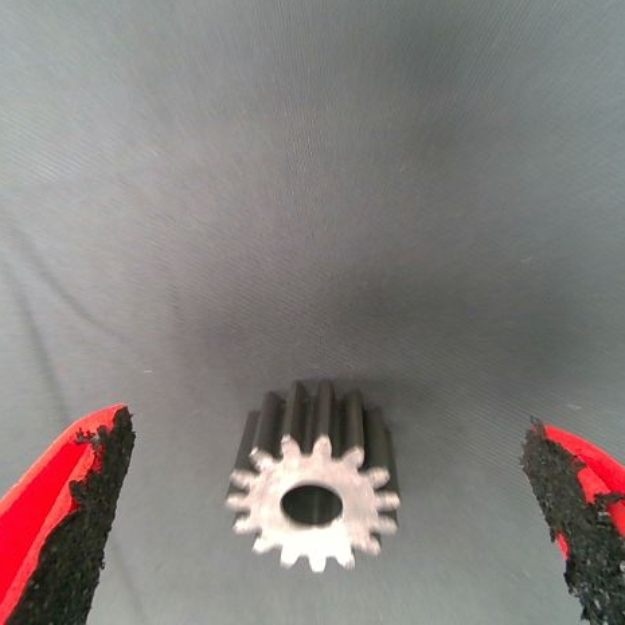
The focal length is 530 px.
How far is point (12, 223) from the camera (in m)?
0.135
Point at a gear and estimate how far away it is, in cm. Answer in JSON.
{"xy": [313, 476], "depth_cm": 12.7}
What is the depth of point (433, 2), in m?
0.108
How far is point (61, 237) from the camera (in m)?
0.136
